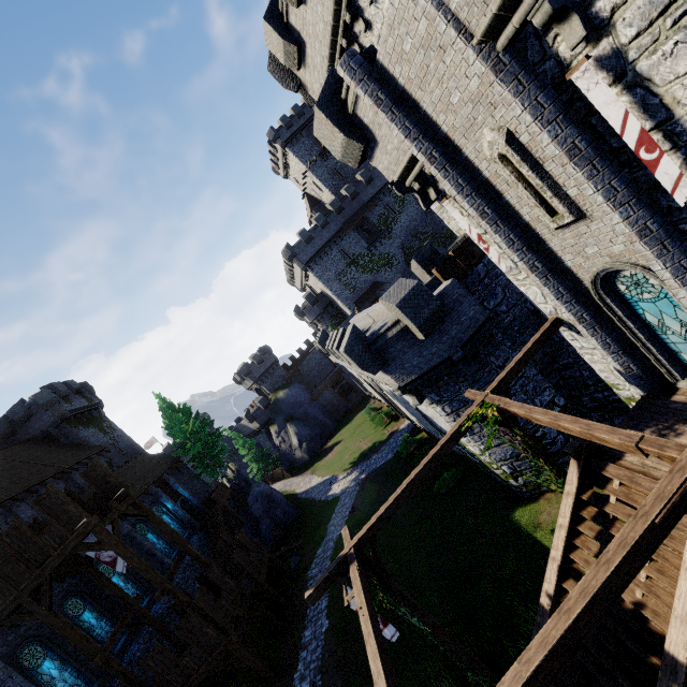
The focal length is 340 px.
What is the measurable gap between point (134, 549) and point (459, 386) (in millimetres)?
25666

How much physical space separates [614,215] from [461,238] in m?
11.3

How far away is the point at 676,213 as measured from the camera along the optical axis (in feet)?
19.9

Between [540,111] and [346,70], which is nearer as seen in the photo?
[540,111]

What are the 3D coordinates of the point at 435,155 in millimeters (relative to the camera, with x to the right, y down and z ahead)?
(2332, -4786, 8727)

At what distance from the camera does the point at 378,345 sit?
14.8 m

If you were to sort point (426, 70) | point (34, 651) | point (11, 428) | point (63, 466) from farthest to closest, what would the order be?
1. point (11, 428)
2. point (63, 466)
3. point (34, 651)
4. point (426, 70)

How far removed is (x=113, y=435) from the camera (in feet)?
126

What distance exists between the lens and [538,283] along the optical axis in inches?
368

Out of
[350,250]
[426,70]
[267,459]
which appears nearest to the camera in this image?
[426,70]

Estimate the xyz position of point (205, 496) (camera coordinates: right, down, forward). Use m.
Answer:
(-14.83, 16.45, 36.94)

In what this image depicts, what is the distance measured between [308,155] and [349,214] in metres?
13.8

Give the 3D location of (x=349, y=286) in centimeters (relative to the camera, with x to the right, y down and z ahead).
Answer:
(83, -806, 4822)

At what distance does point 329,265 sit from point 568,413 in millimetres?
37681

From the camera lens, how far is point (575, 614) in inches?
181

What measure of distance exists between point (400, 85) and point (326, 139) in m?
3.13

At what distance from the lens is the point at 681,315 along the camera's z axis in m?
7.77

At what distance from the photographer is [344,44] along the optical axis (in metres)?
13.0

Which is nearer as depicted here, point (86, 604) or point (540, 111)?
point (540, 111)

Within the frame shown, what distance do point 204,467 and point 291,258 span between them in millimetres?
27984

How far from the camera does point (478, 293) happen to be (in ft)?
49.0

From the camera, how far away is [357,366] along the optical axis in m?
15.1

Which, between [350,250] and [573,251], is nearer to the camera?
[573,251]
